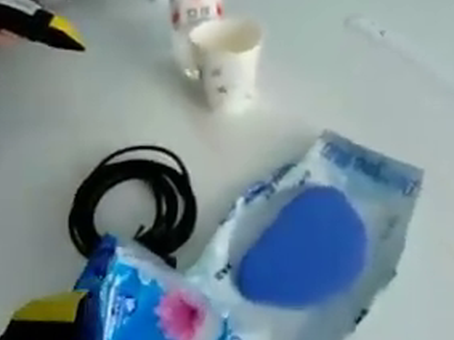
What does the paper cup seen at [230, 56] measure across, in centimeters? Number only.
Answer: 5.7
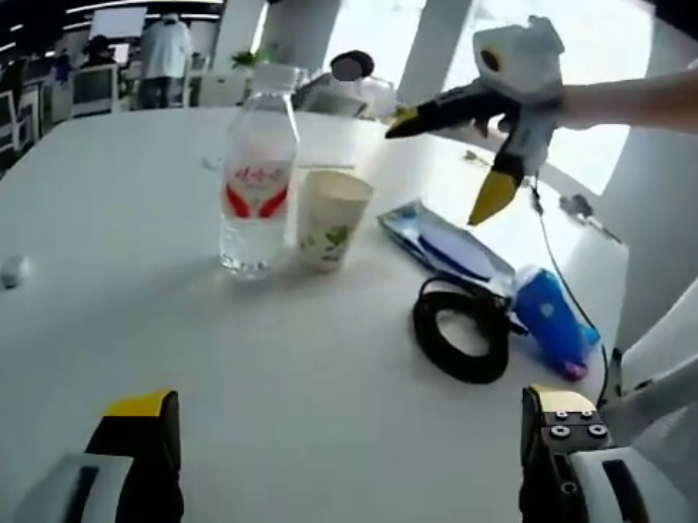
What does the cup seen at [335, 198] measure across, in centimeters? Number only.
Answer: 5.5
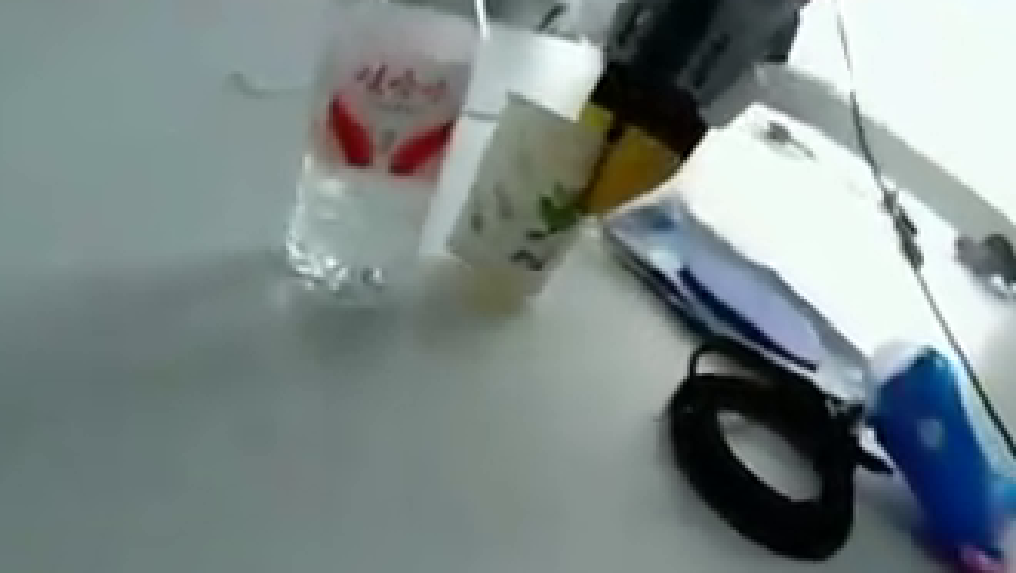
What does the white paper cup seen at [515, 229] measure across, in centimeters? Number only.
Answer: 5.2
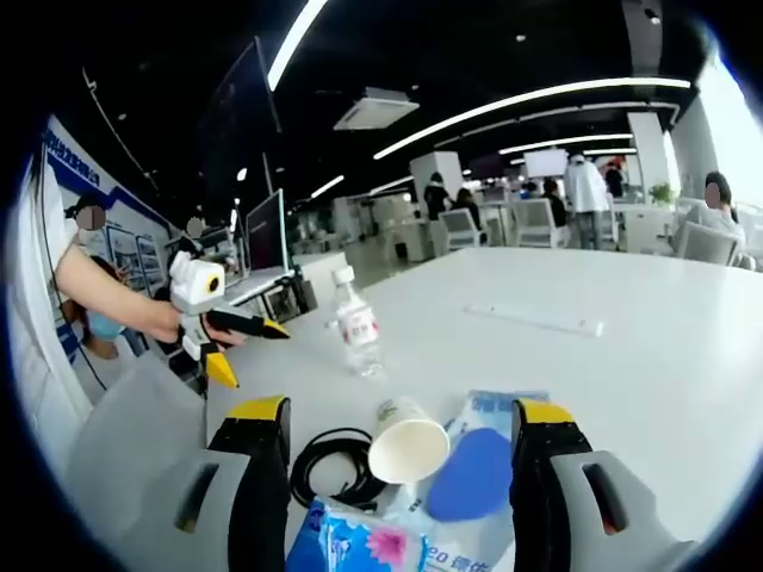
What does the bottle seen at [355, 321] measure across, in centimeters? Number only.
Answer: 5.4
